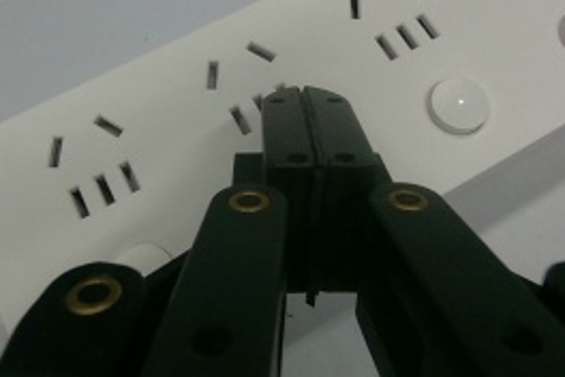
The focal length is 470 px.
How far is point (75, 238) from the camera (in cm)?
10.4
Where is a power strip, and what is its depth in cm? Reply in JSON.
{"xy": [489, 24], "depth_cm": 12.1}
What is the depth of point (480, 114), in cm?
11.2
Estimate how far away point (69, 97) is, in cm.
11.5
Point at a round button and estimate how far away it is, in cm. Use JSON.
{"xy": [461, 106], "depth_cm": 11.2}
